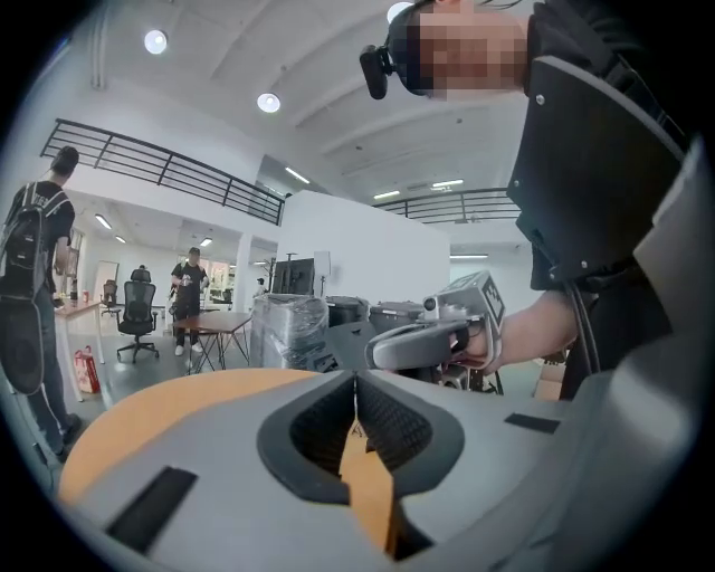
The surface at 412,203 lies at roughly 5.9 m from the camera.
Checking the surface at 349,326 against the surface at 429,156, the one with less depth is the surface at 349,326.
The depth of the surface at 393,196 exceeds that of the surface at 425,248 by 5.9 m.
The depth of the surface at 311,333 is 1.8 m.
